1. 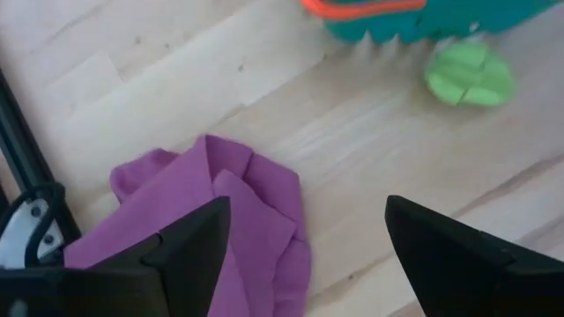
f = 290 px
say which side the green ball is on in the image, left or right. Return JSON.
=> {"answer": "right"}
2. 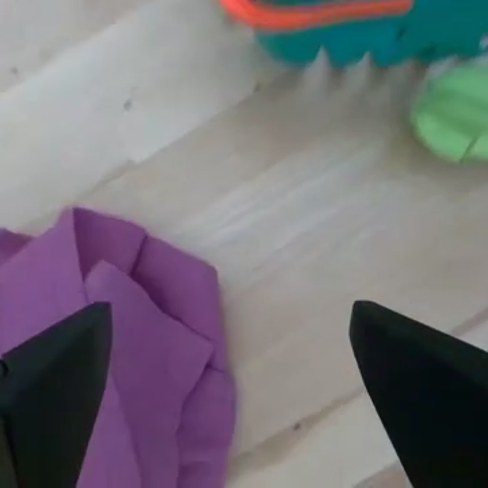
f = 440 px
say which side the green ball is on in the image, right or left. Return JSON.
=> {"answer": "right"}
